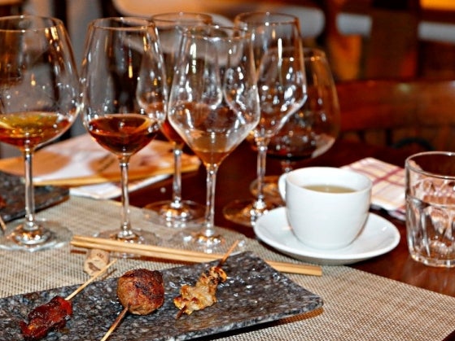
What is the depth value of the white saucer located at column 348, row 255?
about 104.0 centimetres
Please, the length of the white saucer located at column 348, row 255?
about 12.4 centimetres
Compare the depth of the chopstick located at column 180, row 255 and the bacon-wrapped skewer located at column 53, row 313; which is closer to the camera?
the bacon-wrapped skewer
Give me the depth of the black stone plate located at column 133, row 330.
about 90.9 centimetres
